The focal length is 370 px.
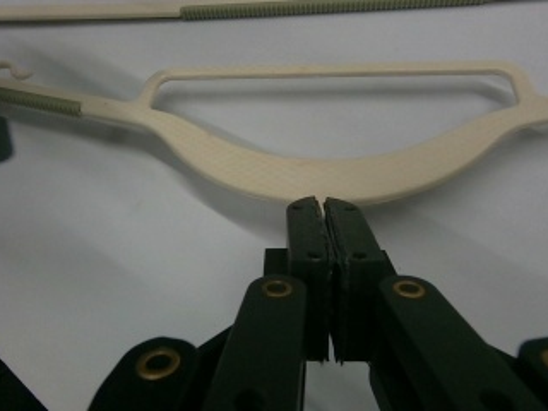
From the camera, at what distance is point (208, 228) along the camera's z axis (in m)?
0.141

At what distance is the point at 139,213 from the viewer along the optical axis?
14.8 cm

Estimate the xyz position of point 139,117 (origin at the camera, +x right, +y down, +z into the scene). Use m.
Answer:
(-0.052, -0.034, 0.145)

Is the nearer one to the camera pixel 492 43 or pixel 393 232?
pixel 393 232

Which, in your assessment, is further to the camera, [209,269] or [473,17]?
[473,17]

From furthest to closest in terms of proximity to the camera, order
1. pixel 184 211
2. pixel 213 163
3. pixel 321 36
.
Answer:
pixel 321 36
pixel 184 211
pixel 213 163

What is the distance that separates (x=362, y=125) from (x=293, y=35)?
61 millimetres

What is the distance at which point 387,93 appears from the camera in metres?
0.153

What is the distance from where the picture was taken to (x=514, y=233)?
122 mm

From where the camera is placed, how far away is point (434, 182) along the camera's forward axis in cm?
10.9

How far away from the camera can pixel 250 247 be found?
13.5 centimetres

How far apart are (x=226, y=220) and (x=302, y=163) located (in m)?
0.040

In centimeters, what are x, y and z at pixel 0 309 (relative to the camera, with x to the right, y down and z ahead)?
(-10.1, 3.8, 14.0)

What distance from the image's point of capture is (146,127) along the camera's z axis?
0.143m

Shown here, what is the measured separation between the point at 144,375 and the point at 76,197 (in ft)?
0.399

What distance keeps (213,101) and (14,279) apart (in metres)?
0.106

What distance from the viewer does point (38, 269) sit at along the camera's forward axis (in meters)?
0.145
